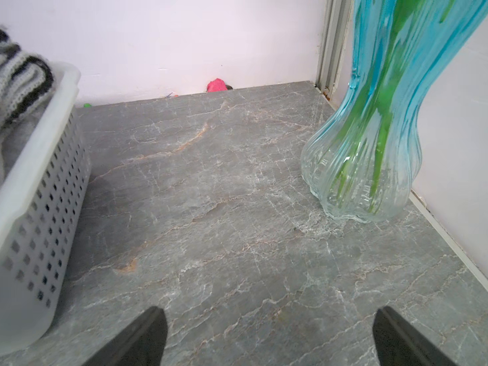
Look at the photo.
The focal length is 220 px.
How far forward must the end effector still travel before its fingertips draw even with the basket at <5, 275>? 0.033 m
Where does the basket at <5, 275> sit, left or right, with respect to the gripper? left
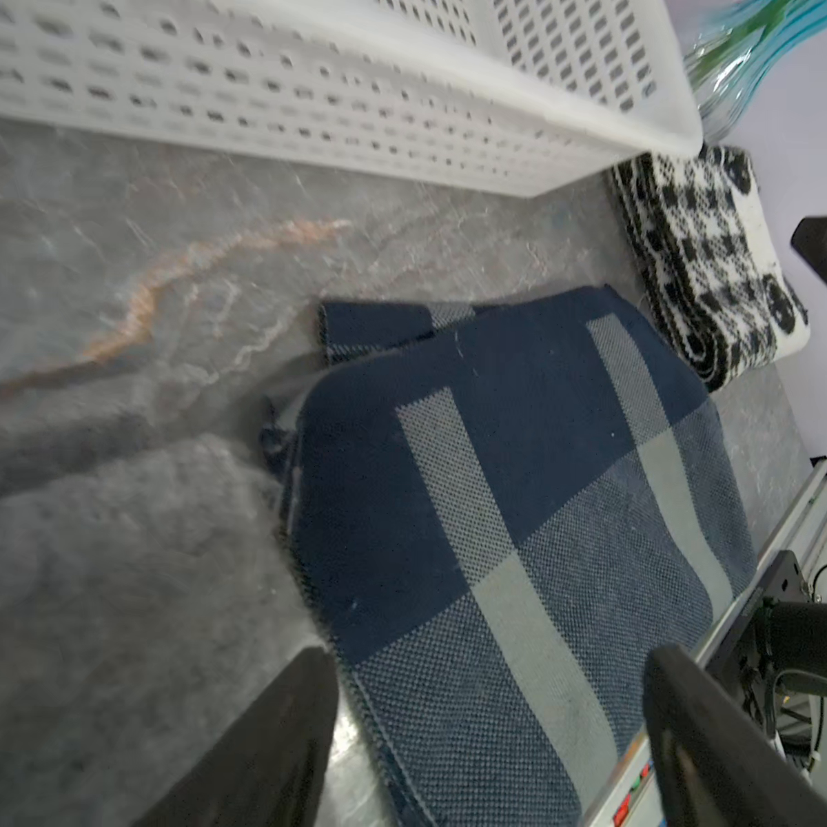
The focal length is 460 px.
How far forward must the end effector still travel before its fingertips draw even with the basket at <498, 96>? 0.125 m
